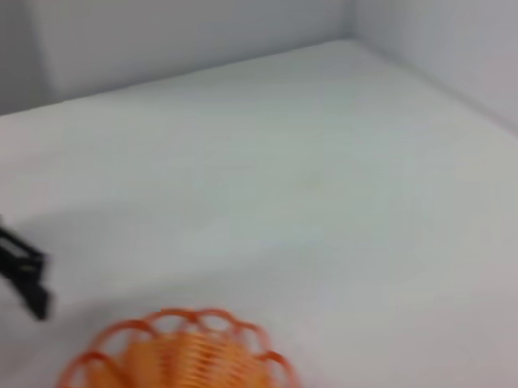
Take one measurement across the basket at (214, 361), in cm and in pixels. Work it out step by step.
True size: about 11.2 cm
Edges: (75, 358), (285, 358)
Size in the image = 285 - 75 = 210 px
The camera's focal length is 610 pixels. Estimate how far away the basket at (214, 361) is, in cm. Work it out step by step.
Distance from the camera = focal length * true size / size in the image = 610 * 11.2 / 210 = 32.5 cm
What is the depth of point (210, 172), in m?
0.567
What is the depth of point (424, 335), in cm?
37.6
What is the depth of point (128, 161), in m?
0.603
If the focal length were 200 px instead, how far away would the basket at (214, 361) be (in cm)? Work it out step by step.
Distance from the camera = focal length * true size / size in the image = 200 * 11.2 / 210 = 10.7 cm
